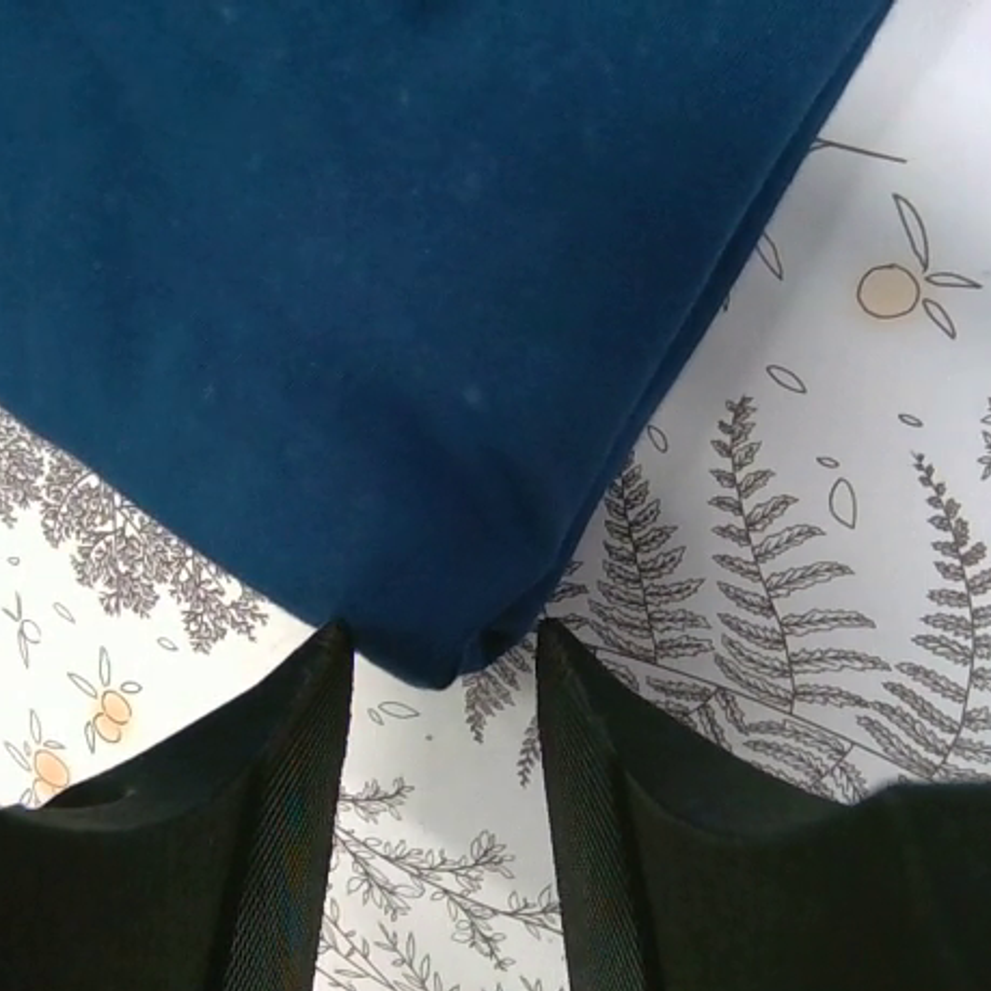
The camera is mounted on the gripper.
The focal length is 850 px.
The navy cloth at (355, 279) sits 6 centimeters from the gripper's fingertips.
